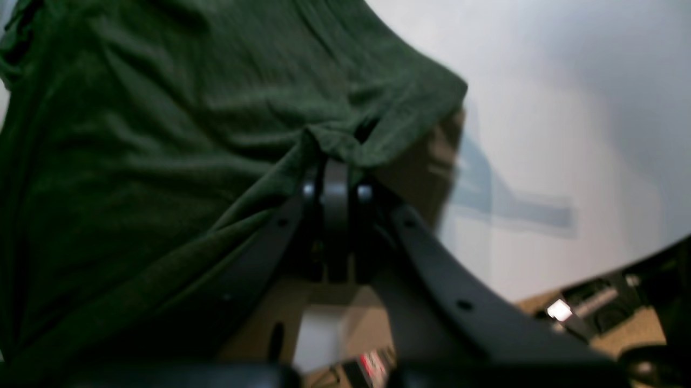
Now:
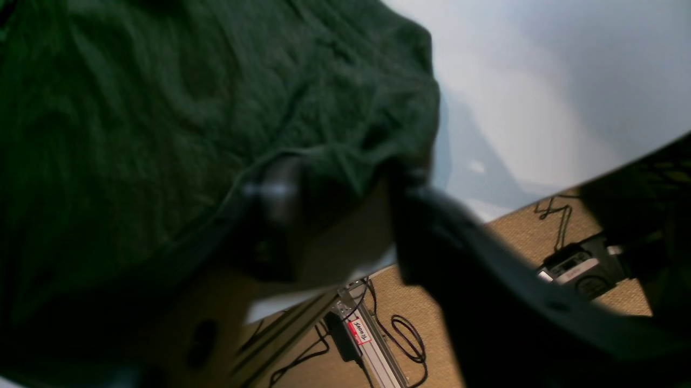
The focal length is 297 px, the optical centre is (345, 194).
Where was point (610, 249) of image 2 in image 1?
[627, 277]
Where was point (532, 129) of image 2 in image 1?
[574, 207]
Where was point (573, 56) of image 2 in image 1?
[613, 137]
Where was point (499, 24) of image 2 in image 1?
[535, 103]
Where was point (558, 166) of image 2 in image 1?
[603, 245]
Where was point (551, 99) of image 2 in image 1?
[592, 178]
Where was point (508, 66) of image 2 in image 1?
[546, 144]
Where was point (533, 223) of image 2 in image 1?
hidden
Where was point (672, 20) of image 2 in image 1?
out of view
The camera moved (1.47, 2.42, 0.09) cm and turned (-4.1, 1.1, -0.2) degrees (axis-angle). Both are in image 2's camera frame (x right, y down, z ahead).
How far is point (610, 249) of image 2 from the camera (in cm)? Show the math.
Match in image 1: (627, 277)
Lens distortion: small
With the camera's turn undone = (627, 277) rotated by (4.1, -1.1, 0.2) degrees = (611, 254)
Disparity in y = 254 - 249 = 5 px, too small to triangulate
Depth by eye ≈ 66.1 cm
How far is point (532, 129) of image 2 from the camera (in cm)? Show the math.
Match in image 1: (574, 207)
Lens distortion: small
With the camera's turn undone = (574, 207) rotated by (4.1, -1.1, 0.2) degrees = (565, 186)
Disparity in y = 186 - 129 = 57 px
Pixels from centre = 186 - 194 = -8 px
Depth = (focal length · move down - pixels from centre · move ahead) / disparity = (297 · 2.42 - (-8) · 0.09) / 57 = (718.74 - (-0.72)) / 57 = 719.46 / 57 = 12.6 cm
